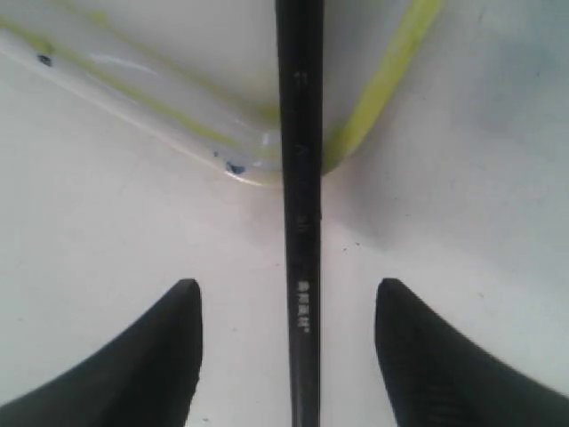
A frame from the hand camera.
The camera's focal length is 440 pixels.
[request] Give the range difference of the point at column 99, row 334 relative to the point at column 157, row 68. Measure in cm. Leave out the unit.
[reply] 4.2
[request] Depth check: which is nearer the camera, the point at column 128, row 356 or the point at column 487, row 134?
[reply] point at column 128, row 356
[request] What distance is there between the point at column 99, row 334 and the point at column 42, row 345? Measure in cm. Leave out the unit.
[reply] 2.8
[request] At what distance from the camera does the point at column 452, row 242 appear? Measure in cm. Leave out the unit.
[reply] 14.2
[request] In terms of distance to the camera, which is greater: the point at column 42, row 345 or the point at column 402, row 176?
[reply] point at column 42, row 345
